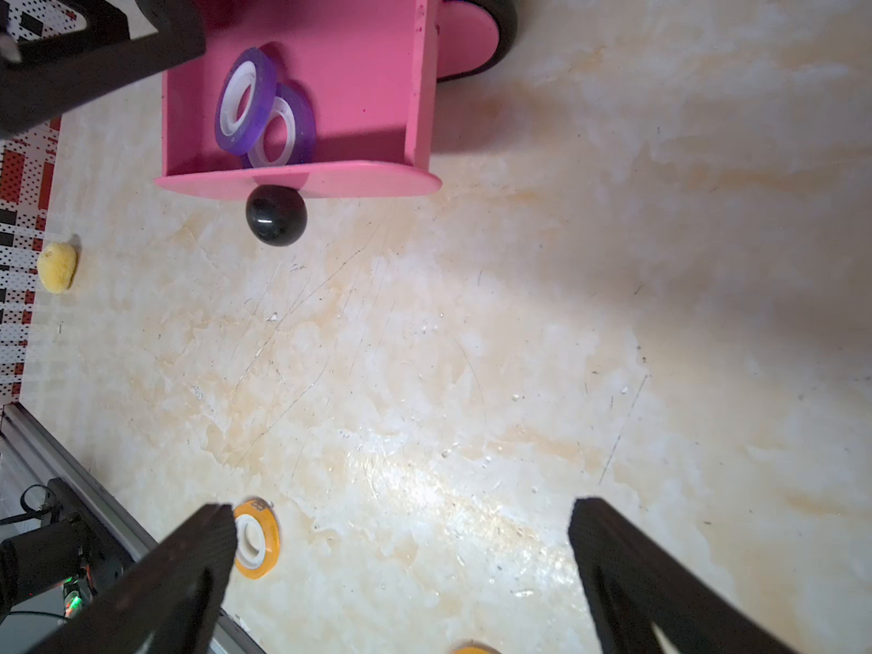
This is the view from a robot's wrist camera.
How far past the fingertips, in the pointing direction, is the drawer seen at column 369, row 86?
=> approx. 15 centimetres
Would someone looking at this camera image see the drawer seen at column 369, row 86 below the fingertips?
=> no
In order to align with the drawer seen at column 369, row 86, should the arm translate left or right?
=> left
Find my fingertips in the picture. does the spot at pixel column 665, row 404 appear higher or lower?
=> higher
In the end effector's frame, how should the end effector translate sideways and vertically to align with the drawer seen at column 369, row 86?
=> left by 2 centimetres; up by 10 centimetres
